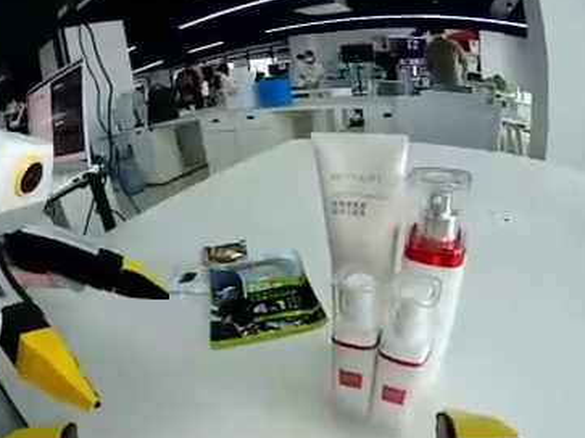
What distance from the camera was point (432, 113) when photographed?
1182 millimetres

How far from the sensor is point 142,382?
10.26 inches

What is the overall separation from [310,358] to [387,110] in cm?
225.7

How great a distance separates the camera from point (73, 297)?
0.408 meters

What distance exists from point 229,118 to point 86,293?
2686mm

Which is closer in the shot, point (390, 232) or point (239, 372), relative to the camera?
point (390, 232)

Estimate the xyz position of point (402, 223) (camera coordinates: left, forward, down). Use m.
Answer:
(-0.068, 0.205, 0.001)

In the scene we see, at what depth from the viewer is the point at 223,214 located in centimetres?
61.8

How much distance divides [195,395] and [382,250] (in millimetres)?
190

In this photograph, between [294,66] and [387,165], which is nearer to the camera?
[387,165]

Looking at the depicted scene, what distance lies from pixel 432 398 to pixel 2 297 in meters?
0.300

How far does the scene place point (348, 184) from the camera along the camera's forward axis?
210mm

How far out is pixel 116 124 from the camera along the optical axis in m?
3.663

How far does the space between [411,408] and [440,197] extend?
0.129 metres

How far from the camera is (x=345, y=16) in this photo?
16.189 feet

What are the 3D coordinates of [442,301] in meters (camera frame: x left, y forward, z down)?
(-0.093, 0.190, 0.048)

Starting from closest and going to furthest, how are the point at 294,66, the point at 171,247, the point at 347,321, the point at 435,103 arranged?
1. the point at 347,321
2. the point at 171,247
3. the point at 435,103
4. the point at 294,66

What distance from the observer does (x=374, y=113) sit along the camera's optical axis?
2304 mm

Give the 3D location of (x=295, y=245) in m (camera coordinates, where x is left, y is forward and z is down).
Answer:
(-0.005, 0.477, 0.037)

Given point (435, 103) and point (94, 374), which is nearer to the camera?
point (94, 374)

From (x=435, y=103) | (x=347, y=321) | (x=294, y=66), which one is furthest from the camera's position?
(x=294, y=66)

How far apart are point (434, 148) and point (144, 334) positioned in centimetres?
94.3

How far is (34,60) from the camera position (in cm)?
371.1
